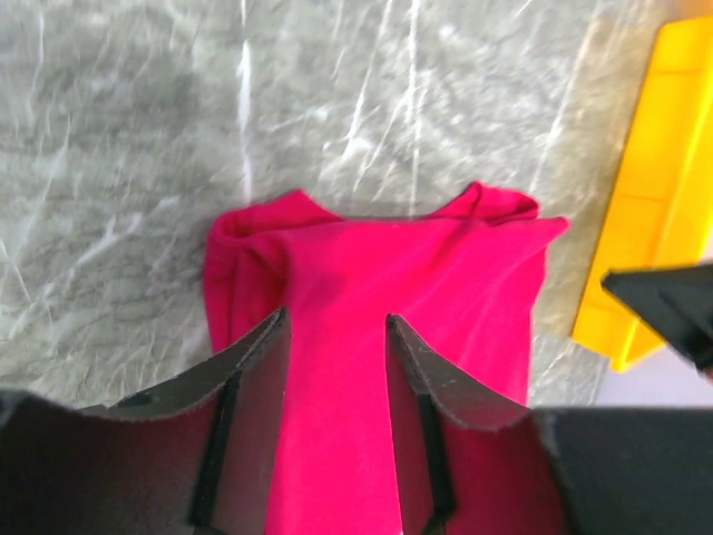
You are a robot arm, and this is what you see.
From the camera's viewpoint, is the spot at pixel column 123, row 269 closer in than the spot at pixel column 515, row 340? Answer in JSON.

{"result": true}

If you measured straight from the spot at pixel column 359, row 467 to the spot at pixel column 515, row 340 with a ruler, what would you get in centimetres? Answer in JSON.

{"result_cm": 16.4}

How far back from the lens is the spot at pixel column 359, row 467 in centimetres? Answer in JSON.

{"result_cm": 24.5}

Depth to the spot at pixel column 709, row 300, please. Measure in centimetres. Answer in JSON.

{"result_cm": 28.7}

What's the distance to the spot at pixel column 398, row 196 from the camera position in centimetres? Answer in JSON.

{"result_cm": 25.1}

